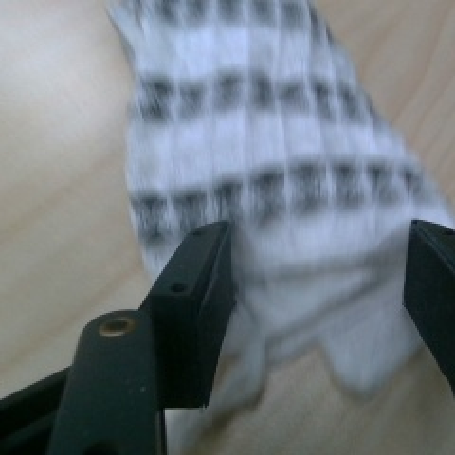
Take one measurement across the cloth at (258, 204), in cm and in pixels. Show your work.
Physical span ≈ 9.1 cm
Edge pixels: (135, 227), (427, 175)
Span in pixels = √((427 − 135)² + (227 − 175)²) = 297 px
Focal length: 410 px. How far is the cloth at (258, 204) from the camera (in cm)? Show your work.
Distance = focal length × physical span / span in pixels = 410 × 9.1 / 297 = 12.6 cm
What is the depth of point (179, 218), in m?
0.111
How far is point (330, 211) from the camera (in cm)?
11.6
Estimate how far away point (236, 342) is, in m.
0.104
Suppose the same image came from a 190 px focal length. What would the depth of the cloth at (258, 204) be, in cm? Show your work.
Distance = focal length × physical span / span in pixels = 190 × 9.1 / 297 = 5.8 cm
